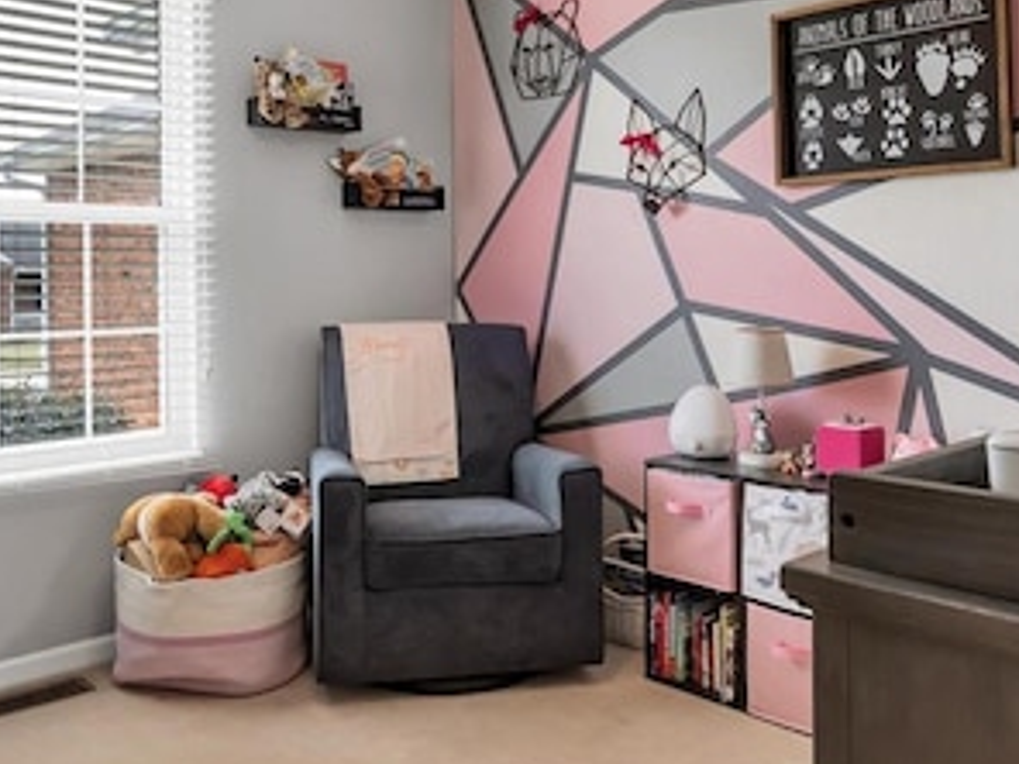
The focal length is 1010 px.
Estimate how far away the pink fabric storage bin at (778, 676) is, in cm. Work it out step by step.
Edges: (778, 610), (778, 725)
True span ~ 30.9 cm
Apparent span = 725 - 610 = 115 px
Depth = focal length * true span / apparent span = 1010 * 30.9 / 115 = 271.4 cm
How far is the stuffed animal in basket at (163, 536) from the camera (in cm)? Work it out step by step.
Edges: (114, 532), (226, 531)
True span ~ 32.7 cm
Apparent span = sqrt((226 - 114)**2 + (532 - 531)**2) = 112 px
Depth = focal length * true span / apparent span = 1010 * 32.7 / 112 = 294.9 cm
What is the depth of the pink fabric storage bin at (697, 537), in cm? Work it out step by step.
Edges: (692, 471), (692, 584)
True span ~ 32.7 cm
Apparent span = 584 - 471 = 113 px
Depth = focal length * true span / apparent span = 1010 * 32.7 / 113 = 292.3 cm
